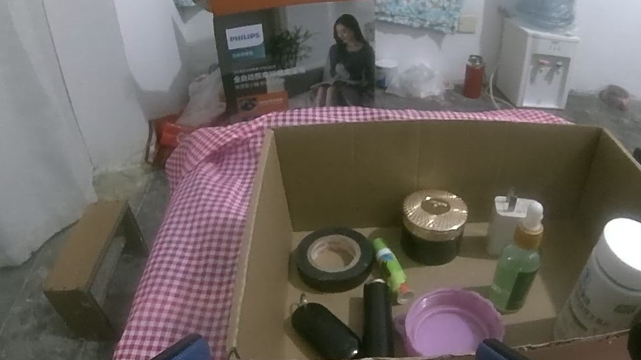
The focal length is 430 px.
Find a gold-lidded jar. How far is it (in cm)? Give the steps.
Position in the image: (433, 217)
Opposite edges: (433, 264), (435, 189)
Size in the image = √((435 - 433)² + (264 - 189)²) = 75 px
True size ≈ 6.4 cm
Distance = focal length × true size / size in the image = 430 × 6.4 / 75 = 36.7 cm
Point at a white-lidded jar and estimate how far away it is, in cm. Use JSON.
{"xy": [625, 265], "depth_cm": 20.5}
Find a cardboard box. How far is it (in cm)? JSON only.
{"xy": [352, 174], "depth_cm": 35.2}
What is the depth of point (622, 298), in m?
0.22
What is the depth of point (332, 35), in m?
1.03
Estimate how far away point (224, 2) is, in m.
0.90
